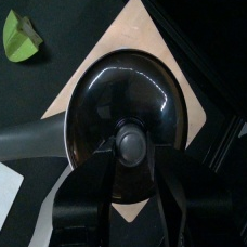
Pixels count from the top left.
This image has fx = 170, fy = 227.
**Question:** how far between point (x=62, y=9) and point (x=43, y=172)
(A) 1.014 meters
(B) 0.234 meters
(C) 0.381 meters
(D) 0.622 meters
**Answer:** B

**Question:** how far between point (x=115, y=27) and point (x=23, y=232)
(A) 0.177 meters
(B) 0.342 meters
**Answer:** B

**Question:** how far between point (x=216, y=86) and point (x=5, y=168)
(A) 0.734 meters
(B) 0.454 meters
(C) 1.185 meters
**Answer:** B

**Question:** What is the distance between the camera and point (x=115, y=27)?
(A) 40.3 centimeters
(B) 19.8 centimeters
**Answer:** B

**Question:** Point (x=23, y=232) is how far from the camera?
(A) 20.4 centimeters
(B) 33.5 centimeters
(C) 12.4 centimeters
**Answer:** B

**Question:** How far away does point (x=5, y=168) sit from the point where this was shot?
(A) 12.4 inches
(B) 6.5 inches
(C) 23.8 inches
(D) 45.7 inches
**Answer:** A

